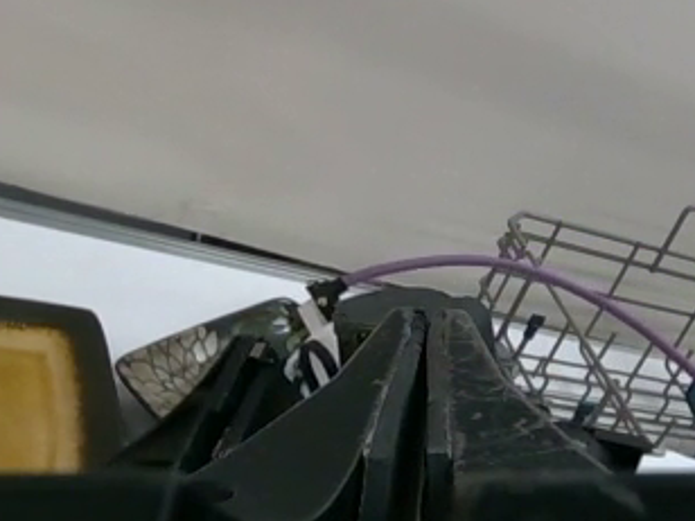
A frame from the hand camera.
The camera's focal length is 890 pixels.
Let me know the depth of point (x=332, y=23). Measure in inches. Number only. 29.4
At what distance from the camera does point (x=418, y=190) appear? Measure in inches. Number only. 33.4
Identify the one closer to the camera: point (x=25, y=427) or point (x=48, y=208). point (x=25, y=427)
What's the distance to point (x=308, y=93) from the camera position? Measure in inches. Number only. 30.6
Find the distance between point (x=308, y=93) and point (x=332, y=23). Measure in inches. Number only. 2.6
I'd like to know the distance between point (x=165, y=328) and point (x=418, y=190). Measure in inches. Number only. 11.0
Point (x=165, y=328) — depth? Measure in inches. Number only. 27.6
